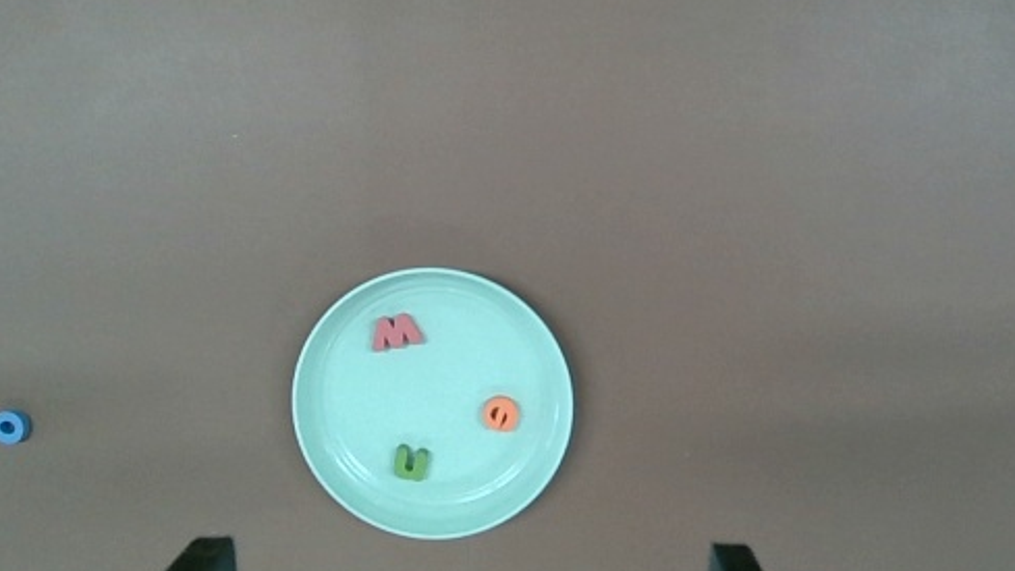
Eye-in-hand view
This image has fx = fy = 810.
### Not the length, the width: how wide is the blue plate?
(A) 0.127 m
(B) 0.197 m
(B) 0.197 m

